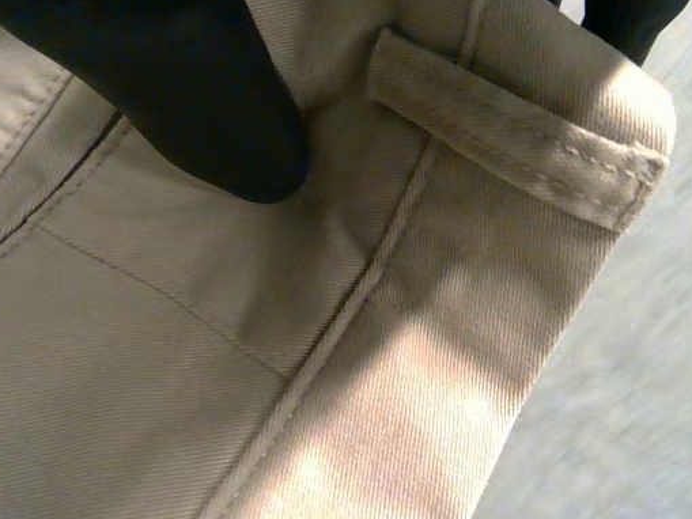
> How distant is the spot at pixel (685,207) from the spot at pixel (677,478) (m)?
Close to 0.329 m.
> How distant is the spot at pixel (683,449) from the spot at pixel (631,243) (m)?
Close to 0.254 m.
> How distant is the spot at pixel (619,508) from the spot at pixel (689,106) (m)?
Close to 0.498 m.
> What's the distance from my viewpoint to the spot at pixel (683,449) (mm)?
The spot at pixel (683,449) sits about 638 mm away.
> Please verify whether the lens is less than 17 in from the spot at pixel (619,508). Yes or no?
No
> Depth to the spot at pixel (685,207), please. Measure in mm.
Looks like 619 mm.
